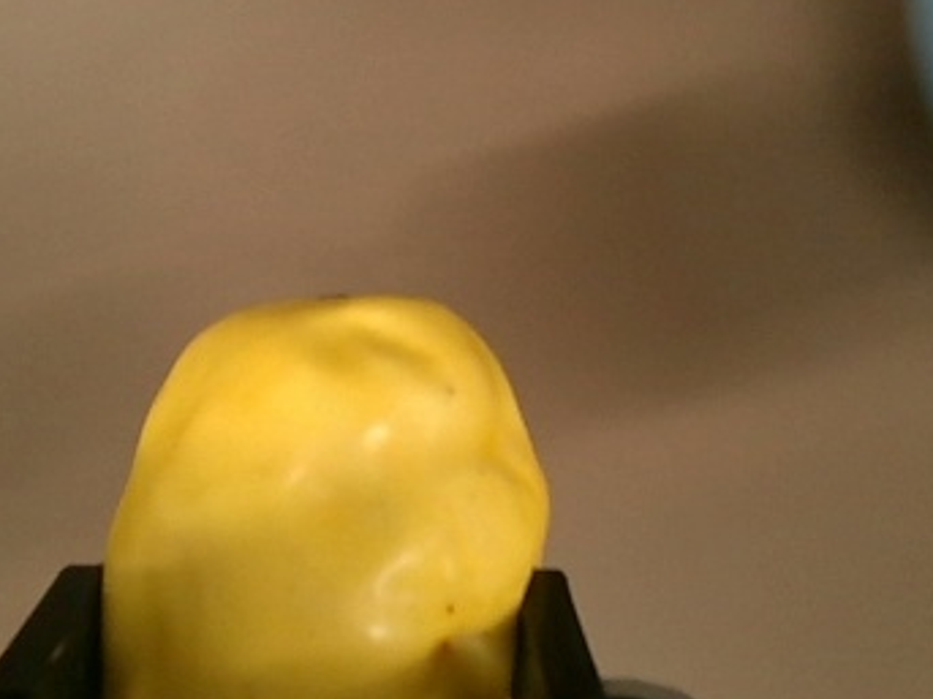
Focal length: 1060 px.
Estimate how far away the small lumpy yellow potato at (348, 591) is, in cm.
14.4
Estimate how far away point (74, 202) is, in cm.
30.2
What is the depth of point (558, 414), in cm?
31.2
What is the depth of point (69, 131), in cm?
29.5
